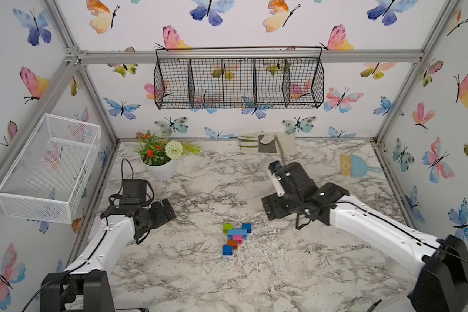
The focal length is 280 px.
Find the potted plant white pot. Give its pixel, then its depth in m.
(159, 155), 0.993 m
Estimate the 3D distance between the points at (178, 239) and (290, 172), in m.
0.499
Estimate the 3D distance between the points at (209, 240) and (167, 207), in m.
0.206
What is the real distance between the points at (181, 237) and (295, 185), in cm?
48.4
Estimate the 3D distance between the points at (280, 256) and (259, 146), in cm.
47.5
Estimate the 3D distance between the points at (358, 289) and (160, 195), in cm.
73.3
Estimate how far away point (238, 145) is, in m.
1.214
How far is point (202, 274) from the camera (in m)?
0.869
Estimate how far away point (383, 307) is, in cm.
61.3
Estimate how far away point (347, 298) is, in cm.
82.3
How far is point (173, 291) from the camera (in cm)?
83.8
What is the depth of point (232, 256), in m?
0.905
